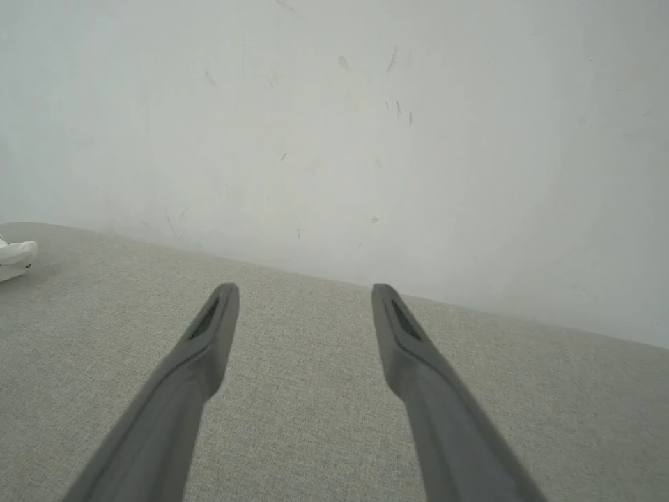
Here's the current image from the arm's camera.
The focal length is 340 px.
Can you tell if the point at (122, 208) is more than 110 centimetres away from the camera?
No
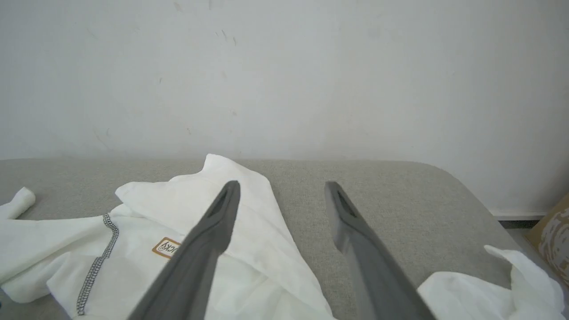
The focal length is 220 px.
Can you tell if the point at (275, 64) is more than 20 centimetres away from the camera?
Yes
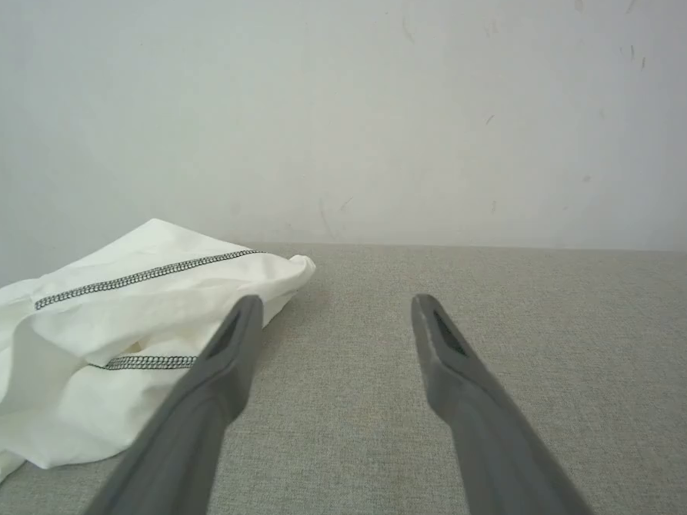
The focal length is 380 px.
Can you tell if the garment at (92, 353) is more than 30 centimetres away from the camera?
No
